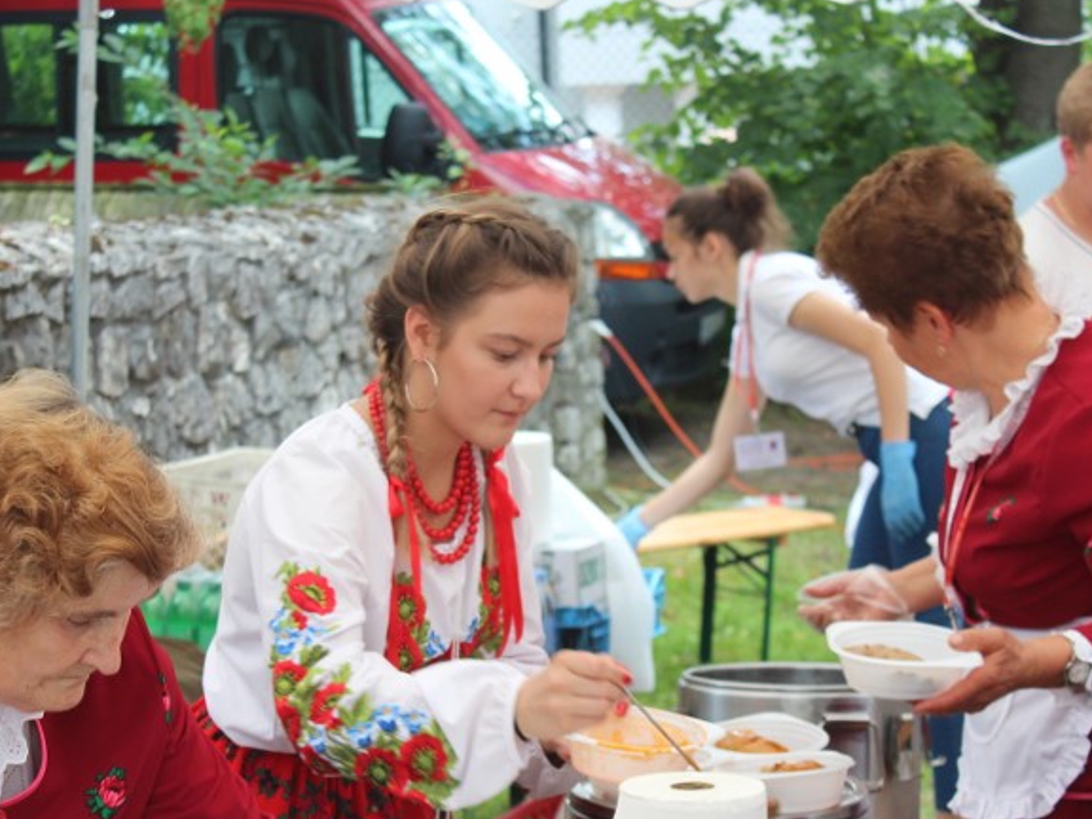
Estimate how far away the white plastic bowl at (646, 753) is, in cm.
258.6
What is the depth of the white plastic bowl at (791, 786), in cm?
265.6
